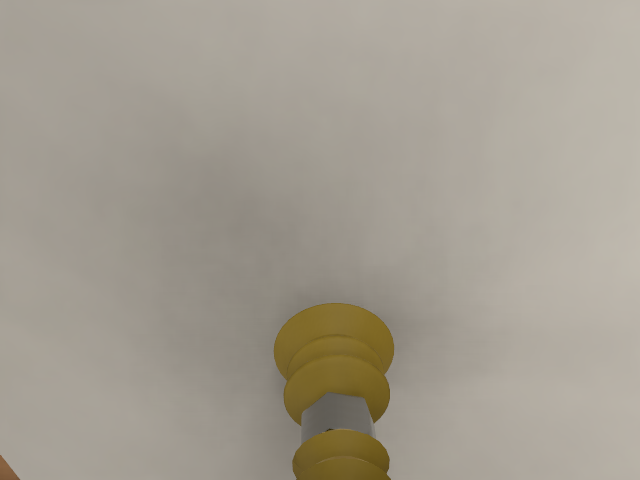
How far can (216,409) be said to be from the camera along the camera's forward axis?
5.12 inches

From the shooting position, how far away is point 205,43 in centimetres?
9.2

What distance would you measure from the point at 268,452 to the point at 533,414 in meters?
0.061

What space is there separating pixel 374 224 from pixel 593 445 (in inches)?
3.13

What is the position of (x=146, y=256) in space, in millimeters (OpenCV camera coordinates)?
(-32, 3, 111)

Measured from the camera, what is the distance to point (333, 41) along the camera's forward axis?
0.303ft

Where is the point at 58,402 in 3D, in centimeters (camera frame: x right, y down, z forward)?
(-5.7, 3.5, 12.8)

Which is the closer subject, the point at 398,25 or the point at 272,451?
the point at 398,25

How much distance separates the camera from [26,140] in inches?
3.90

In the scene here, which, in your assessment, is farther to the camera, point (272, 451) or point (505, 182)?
point (272, 451)

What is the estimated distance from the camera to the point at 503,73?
0.312 ft

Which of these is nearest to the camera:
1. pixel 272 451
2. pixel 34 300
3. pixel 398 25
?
pixel 398 25

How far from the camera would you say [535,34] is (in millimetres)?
92

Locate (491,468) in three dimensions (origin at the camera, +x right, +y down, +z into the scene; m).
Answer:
(0.041, 0.054, 0.141)

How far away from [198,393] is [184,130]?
0.059m

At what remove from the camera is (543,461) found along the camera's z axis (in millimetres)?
140

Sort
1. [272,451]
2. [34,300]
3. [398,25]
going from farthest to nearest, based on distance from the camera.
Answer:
[272,451] → [34,300] → [398,25]

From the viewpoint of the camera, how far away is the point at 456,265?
0.370 feet

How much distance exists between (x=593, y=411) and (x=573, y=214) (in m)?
0.052

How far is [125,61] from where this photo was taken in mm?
93

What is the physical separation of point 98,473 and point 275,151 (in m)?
0.091

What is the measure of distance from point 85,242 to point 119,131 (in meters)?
0.023
